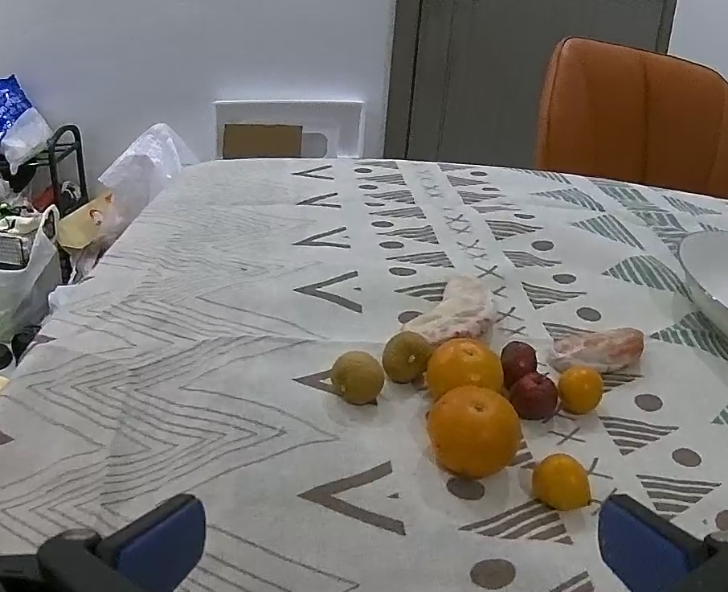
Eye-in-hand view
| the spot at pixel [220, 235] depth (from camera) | 46.6 cm |
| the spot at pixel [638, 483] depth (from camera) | 25.4 cm |
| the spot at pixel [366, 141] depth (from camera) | 181.4 cm |
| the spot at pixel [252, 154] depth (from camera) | 177.9 cm |
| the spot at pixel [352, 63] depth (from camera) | 170.5 cm |
